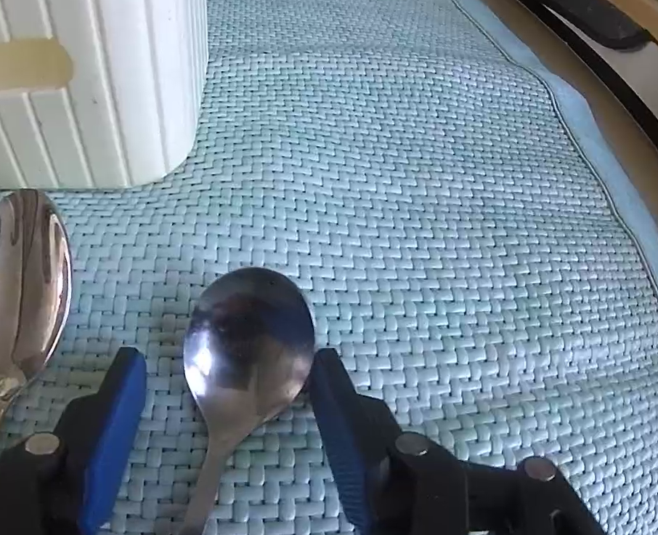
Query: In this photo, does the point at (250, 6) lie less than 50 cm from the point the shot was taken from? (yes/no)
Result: Yes
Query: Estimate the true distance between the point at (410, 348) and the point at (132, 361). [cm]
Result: Roughly 8.6 cm
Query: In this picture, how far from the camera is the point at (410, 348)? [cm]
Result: Roughly 14.3 cm
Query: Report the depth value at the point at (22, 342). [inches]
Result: Roughly 4.1 in
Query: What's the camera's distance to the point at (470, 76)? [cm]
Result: Roughly 24.9 cm
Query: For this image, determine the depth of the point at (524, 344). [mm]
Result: Roughly 152 mm
